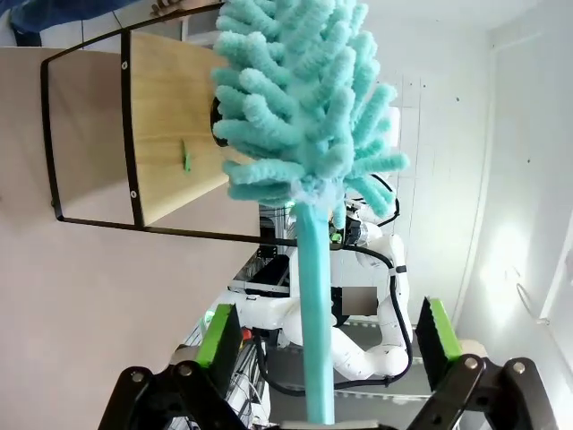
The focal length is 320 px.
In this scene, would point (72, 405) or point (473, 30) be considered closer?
point (72, 405)

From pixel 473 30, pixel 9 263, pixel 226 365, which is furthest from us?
pixel 473 30

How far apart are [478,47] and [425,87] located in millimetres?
791

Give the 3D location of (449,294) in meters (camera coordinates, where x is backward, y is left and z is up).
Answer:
(-3.746, -2.080, -0.958)

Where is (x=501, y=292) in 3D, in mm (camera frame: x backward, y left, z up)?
(-2606, -2063, -702)

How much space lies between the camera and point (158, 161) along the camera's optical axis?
326mm

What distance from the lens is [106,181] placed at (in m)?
0.443

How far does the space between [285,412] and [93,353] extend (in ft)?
10.330

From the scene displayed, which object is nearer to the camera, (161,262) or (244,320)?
(161,262)

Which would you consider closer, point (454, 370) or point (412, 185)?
point (454, 370)

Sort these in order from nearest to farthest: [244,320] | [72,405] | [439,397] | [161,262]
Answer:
[439,397]
[72,405]
[161,262]
[244,320]

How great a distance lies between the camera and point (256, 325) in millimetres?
1062

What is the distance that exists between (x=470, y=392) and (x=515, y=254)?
3.071 m

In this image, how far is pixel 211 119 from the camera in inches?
16.84

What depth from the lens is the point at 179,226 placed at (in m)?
0.662

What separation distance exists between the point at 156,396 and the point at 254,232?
3.399 ft

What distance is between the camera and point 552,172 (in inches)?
71.85

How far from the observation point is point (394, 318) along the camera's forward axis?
104.8 cm

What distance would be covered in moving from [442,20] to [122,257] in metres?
3.590

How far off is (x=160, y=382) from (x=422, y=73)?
12.047 feet

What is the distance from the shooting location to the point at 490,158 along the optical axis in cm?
303.7

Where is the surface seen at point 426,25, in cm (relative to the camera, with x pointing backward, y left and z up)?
(-281.8, -148.3, 207.4)

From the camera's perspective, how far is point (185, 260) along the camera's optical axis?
0.697 meters
